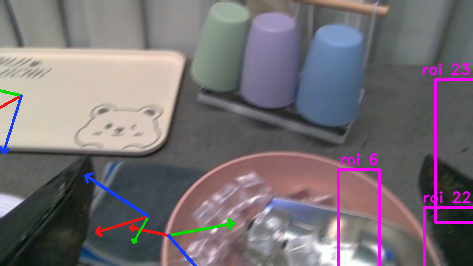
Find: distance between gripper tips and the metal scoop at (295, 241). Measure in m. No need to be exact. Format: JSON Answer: {"result_m": 0.24}
